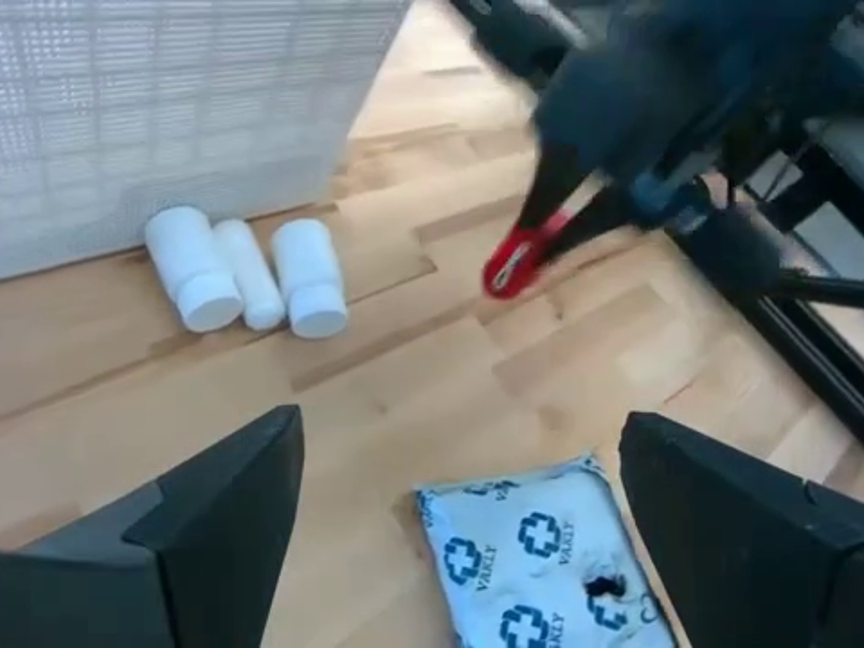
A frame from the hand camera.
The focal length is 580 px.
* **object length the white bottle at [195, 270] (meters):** 0.080
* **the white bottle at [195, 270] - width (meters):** 0.037
